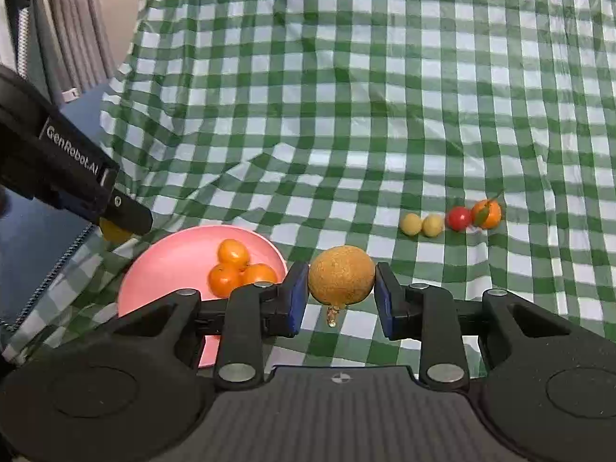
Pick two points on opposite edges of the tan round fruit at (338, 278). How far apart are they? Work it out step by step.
True size ≈ 2.5 cm
Opposite edges: (317, 255), (359, 302)
Apparent size = √((359 - 317)² + (302 - 255)²) = 63 px
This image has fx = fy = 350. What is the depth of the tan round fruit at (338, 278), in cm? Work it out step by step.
Depth = focal length × true size / apparent size = 350 × 2.5 / 63 = 13.9 cm
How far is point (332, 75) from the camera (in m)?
0.578
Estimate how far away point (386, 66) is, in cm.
56.7
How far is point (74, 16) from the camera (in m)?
0.721
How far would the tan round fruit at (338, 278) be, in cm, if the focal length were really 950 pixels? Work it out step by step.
Depth = focal length × true size / apparent size = 950 × 2.5 / 63 = 37.7 cm
